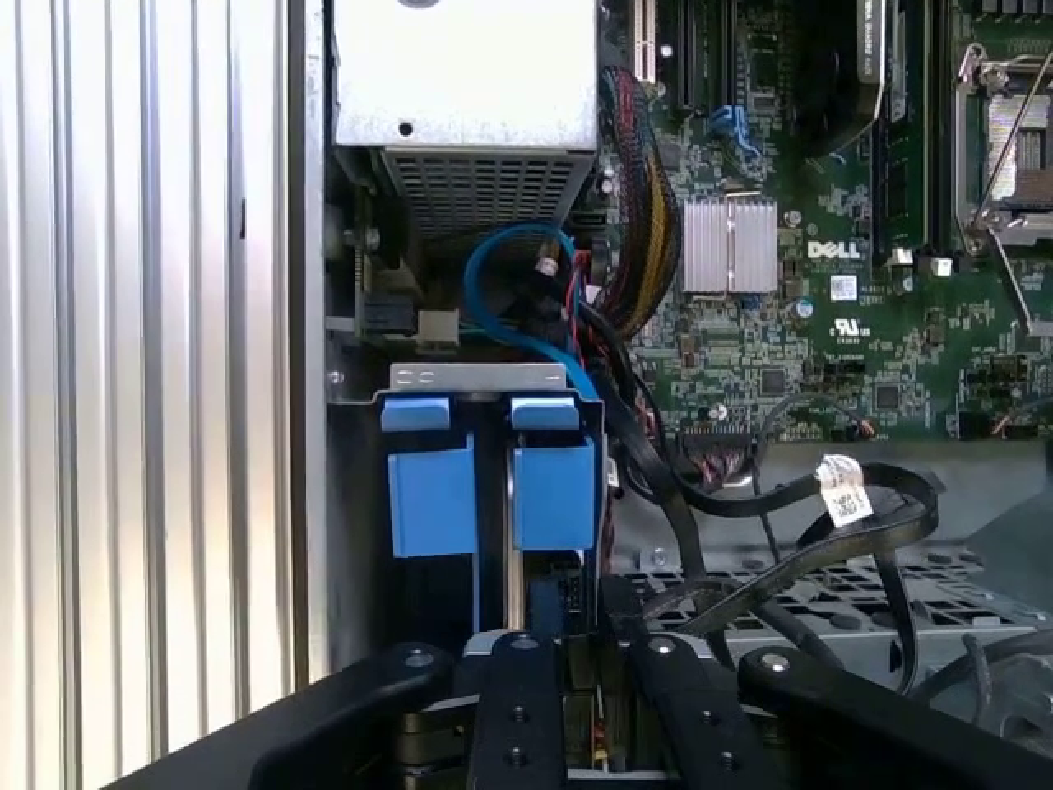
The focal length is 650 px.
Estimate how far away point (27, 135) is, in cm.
30.4
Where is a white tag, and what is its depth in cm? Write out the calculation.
Pixel: (839, 473)
Opposite edges: (821, 494), (862, 483)
Size in pixels = √((862 - 821)² + (494 - 483)²) = 42 px
Actual size ≈ 1.3 cm
Depth = focal length · actual size / size in pixels = 650 · 1.3 / 42 = 20.1 cm
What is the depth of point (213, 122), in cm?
31.1
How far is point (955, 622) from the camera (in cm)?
24.1
